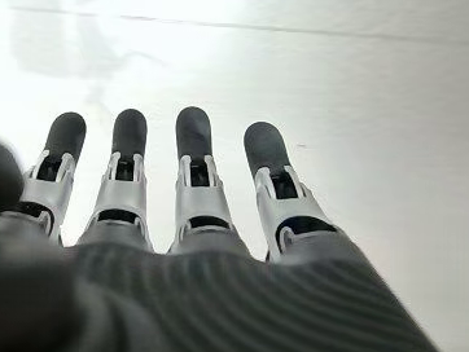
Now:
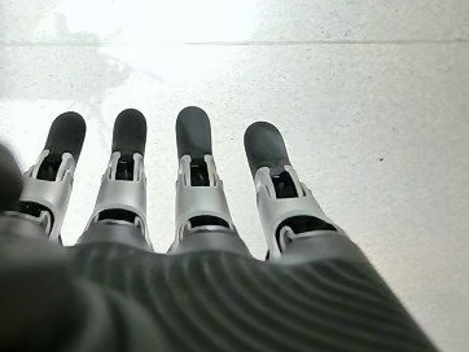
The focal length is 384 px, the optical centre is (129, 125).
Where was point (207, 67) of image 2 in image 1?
[74, 70]
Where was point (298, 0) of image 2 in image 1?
[155, 16]
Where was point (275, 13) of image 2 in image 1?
[134, 25]
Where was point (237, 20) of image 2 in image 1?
[100, 27]
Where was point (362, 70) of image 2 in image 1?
[212, 87]
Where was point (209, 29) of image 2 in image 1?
[74, 33]
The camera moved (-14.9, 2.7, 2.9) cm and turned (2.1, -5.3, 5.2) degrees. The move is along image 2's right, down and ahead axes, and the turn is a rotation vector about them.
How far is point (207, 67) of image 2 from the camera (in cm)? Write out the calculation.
In image 1: (74, 70)
Lens distortion: small
With the camera's turn undone = (74, 70) rotated by (-2.1, 5.3, -5.2) degrees = (106, 88)
Parallax in x = 106 - 207 = -101 px
Pixels from centre = 106 - 129 = -23 px
Depth = (focal length · move right - pixels from centre · move ahead) / parallax = (384 · (-14.9) - (-23) · 2.9) / (-101) = (-5721.6 - (-66.7)) / (-101) = -5654.9 / (-101) = 56.0 cm
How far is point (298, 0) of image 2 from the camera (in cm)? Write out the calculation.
In image 1: (155, 16)
Lens distortion: small
With the camera's turn undone = (155, 16) rotated by (-2.1, 5.3, -5.2) degrees = (181, 27)
Parallax in x = 181 - 298 = -117 px
Pixels from centre = 181 - 129 = 52 px
Depth = (focal length · move right - pixels from centre · move ahead) / parallax = (384 · (-14.9) - 52 · 2.9) / (-117) = (-5721.6 - 150.8) / (-117) = -5872.4 / (-117) = 50.2 cm
